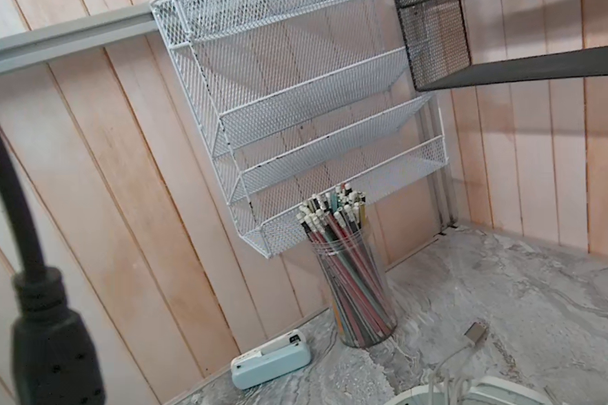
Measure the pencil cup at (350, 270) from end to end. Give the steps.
Real size ≈ 15.5 cm
Endpoints: (337, 230), (375, 343)
Size in the image = √((375 − 337)² + (343 − 230)²) = 119 px
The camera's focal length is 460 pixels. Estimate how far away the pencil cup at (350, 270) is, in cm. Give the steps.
Depth = focal length × real size / size in the image = 460 × 15.5 / 119 = 59.9 cm
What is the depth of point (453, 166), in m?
0.865
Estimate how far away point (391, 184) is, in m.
0.677
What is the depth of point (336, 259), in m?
0.567
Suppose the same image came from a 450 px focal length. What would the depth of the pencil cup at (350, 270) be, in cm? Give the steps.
Depth = focal length × real size / size in the image = 450 × 15.5 / 119 = 58.6 cm
